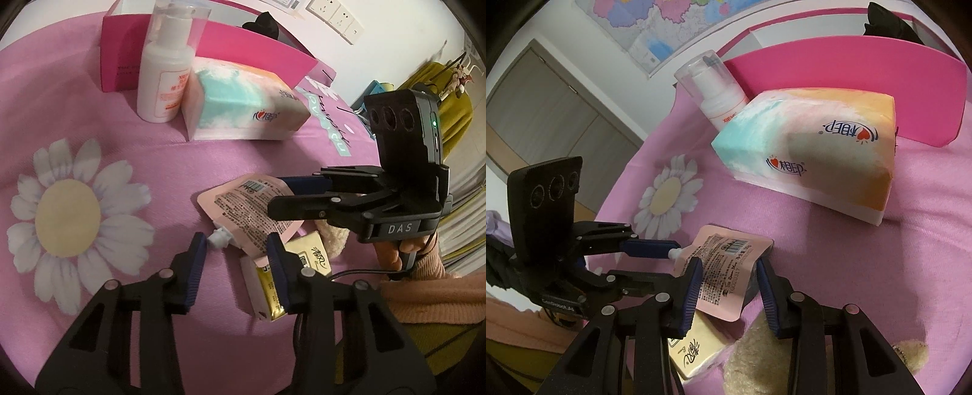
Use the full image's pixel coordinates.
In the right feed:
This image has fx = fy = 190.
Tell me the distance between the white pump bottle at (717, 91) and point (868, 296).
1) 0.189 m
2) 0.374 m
1
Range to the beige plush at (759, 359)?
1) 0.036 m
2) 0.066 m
2
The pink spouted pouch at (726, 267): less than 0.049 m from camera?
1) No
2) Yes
1
